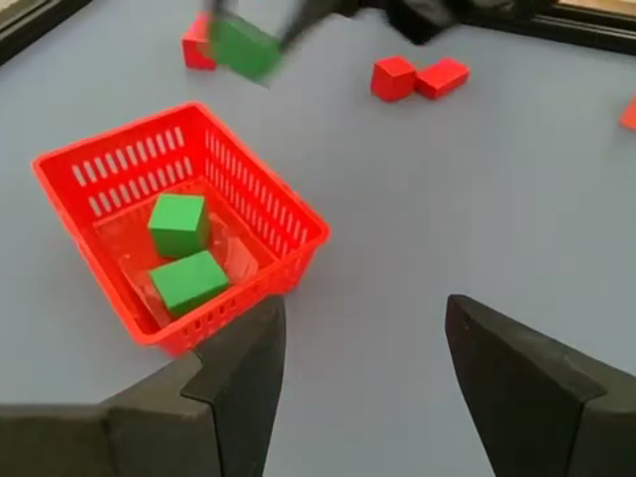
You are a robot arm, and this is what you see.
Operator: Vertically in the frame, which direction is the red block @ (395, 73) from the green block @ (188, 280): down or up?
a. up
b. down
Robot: a.
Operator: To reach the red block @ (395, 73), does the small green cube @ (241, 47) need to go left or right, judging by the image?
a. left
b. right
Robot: b.
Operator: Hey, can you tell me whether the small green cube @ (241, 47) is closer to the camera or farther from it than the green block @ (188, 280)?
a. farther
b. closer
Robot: b.
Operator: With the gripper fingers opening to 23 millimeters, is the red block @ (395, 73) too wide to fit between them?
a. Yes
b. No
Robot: a.
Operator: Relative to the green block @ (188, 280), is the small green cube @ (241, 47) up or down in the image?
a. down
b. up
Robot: b.
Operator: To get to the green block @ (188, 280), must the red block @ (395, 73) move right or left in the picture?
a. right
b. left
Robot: b.
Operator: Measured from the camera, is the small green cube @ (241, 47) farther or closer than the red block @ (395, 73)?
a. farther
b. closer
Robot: b.
